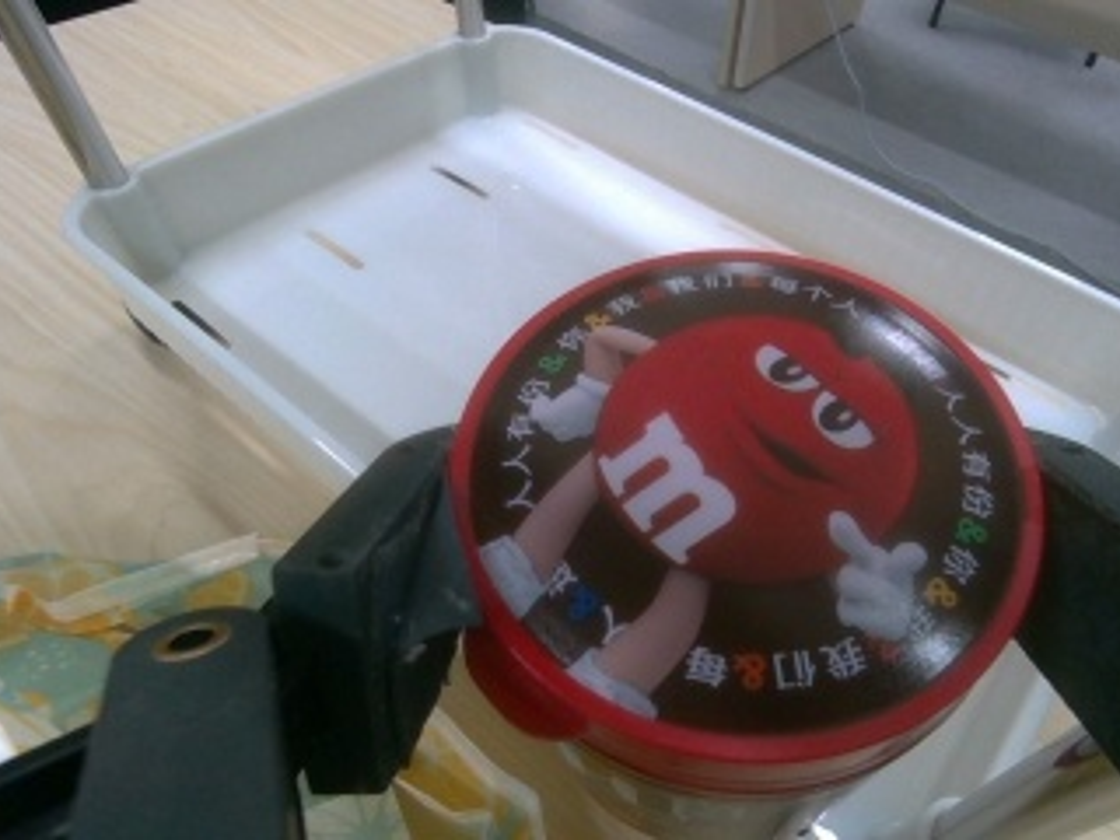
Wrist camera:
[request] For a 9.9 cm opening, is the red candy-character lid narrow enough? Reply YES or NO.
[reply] YES
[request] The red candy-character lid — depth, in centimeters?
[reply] Around 7.7 cm.
